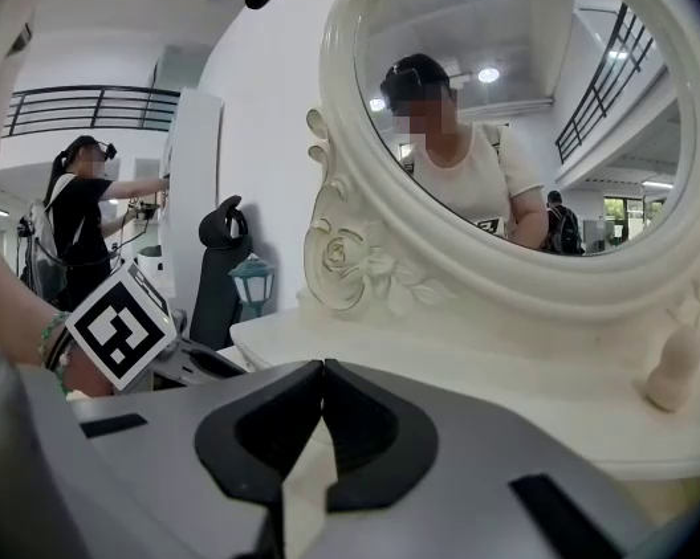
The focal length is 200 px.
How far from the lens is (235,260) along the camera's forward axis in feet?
1.732

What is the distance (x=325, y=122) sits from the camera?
0.783 feet

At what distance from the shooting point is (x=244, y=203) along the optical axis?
66.4 cm

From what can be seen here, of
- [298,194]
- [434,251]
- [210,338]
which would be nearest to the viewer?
[434,251]

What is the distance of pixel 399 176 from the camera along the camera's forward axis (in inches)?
7.80

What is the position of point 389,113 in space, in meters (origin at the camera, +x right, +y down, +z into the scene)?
(0.058, -0.223, 0.219)

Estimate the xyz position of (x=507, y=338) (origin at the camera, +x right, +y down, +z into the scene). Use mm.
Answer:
(153, 59, 169)

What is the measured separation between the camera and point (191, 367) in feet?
0.477

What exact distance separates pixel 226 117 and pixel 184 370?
4.223 ft

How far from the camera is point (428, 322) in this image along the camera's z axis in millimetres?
217

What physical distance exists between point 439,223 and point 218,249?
728mm

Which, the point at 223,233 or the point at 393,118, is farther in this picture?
the point at 223,233

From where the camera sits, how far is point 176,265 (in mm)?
763

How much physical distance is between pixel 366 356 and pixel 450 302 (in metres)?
0.103

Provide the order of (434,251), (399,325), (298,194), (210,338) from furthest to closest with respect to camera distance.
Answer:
(210,338) > (298,194) > (399,325) > (434,251)

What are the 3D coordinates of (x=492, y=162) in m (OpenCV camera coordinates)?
(0.156, -0.121, 0.172)

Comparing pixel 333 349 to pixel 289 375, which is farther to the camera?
pixel 333 349

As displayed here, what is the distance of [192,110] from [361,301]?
4.373 feet

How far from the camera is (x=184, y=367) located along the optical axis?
5.51 inches

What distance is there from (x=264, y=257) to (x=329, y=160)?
17.03 inches

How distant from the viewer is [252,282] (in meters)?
0.305

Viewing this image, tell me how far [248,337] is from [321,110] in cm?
33.7

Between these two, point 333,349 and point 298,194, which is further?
point 298,194
